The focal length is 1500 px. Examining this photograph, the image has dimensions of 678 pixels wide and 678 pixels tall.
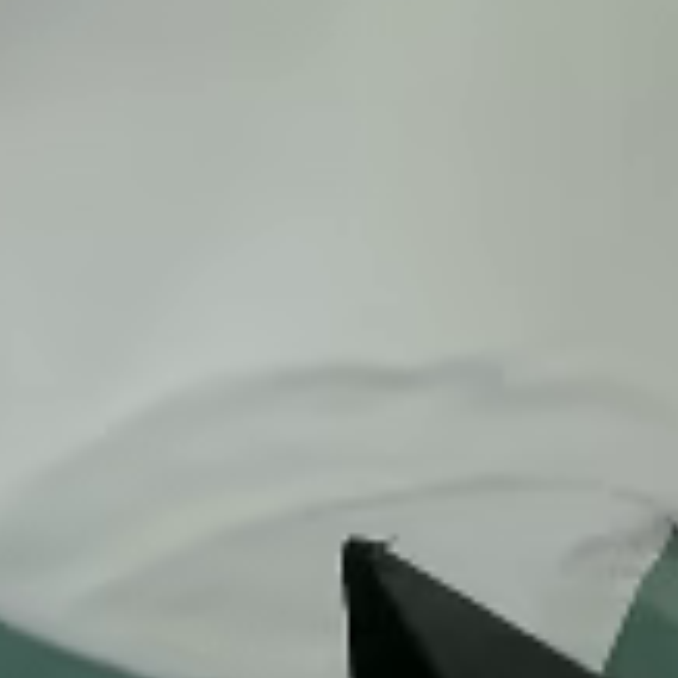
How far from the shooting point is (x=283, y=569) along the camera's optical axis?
31.9 cm

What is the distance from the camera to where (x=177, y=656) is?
0.315 meters

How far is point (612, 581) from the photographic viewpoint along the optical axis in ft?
1.333

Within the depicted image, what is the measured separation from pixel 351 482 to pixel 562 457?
6.5 centimetres

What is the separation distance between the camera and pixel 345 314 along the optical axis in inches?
11.43

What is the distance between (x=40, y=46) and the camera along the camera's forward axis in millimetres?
222

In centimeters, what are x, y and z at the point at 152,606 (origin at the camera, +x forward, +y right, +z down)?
(30.0, -3.8, 5.4)

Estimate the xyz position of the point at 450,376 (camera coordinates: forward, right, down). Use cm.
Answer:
(31.9, 2.3, 0.8)

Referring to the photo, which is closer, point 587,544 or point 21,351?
point 21,351

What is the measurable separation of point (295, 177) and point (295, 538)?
8.7 cm

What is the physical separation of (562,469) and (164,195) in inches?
5.91

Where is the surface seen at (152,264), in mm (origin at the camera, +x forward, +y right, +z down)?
(257, -32, -13)

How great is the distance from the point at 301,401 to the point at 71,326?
0.194 ft

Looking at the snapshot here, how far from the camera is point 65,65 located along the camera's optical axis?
22.6cm

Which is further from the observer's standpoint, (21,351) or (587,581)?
(587,581)

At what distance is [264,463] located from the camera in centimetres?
29.9

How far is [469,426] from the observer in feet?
1.090

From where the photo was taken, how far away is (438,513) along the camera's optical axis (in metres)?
0.344

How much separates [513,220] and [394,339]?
0.111 ft
